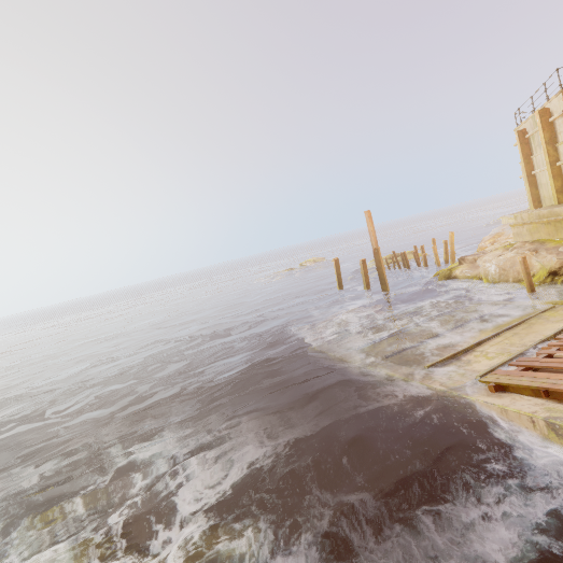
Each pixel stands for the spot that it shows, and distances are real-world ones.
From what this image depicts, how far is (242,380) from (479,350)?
359 inches

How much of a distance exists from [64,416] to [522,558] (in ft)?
57.4

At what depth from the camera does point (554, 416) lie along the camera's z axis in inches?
232

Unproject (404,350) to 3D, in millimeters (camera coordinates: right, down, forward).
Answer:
(3919, 2168, 11175)

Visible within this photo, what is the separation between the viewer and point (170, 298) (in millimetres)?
73702

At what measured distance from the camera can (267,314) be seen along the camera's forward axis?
28.2 m

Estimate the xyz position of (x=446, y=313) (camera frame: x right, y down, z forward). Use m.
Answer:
(6.61, 1.26, 13.95)

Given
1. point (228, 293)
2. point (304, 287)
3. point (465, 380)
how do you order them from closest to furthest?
1. point (465, 380)
2. point (304, 287)
3. point (228, 293)

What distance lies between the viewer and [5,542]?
27.5 ft

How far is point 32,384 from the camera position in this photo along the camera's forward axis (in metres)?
24.2

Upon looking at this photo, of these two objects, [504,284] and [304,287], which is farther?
[304,287]

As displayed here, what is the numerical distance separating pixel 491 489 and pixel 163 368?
1730cm

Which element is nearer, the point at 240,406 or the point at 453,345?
the point at 453,345

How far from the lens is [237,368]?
16633mm

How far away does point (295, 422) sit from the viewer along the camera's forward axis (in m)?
10.4

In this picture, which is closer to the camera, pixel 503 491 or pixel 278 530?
pixel 503 491

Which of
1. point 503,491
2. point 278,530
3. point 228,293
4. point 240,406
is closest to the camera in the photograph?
point 503,491

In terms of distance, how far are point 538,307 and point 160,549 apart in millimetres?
12788

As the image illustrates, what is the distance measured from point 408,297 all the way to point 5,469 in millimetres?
20841

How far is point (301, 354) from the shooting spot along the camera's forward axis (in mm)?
16295

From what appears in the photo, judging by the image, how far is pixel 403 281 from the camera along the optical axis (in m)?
27.9

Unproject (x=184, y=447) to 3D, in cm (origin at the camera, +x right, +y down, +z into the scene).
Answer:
(-287, 487, 1051)

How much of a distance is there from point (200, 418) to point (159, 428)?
1457 mm
